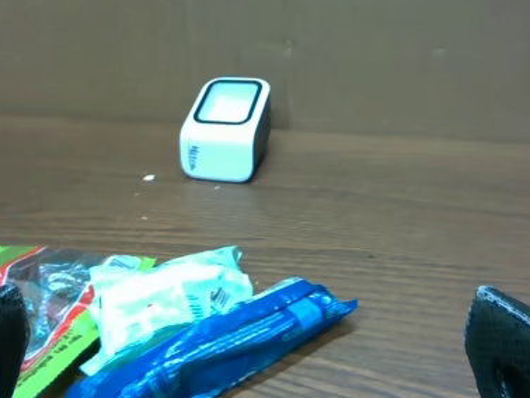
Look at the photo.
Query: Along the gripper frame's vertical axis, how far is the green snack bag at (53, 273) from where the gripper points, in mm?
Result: In the end effector's frame, the vertical correction needed to align with the green snack bag at (53, 273) is 167 mm down.
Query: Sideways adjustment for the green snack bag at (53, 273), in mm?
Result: For the green snack bag at (53, 273): 149 mm to the left.
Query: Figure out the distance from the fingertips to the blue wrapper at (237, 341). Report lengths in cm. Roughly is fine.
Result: 20 cm from the fingertips.
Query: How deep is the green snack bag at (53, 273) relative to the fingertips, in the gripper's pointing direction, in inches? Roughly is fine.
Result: Close to 8 in.
